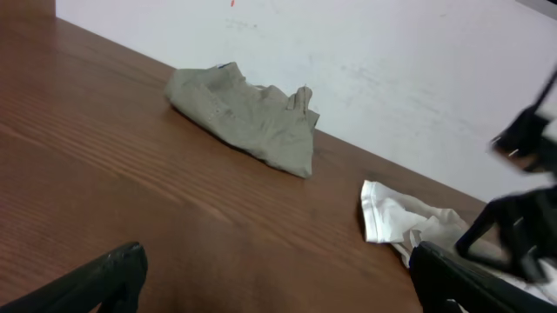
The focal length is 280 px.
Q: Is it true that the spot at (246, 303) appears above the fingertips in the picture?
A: No.
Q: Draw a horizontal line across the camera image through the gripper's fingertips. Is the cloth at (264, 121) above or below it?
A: In the camera image, the cloth at (264, 121) is above the gripper's fingertips.
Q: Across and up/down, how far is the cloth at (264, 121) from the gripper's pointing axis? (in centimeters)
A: The alignment correction needed for the cloth at (264, 121) in gripper coordinates is 2.7 cm left and 7.8 cm down.
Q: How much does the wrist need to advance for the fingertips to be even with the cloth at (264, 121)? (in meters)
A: 0.370 m forward.
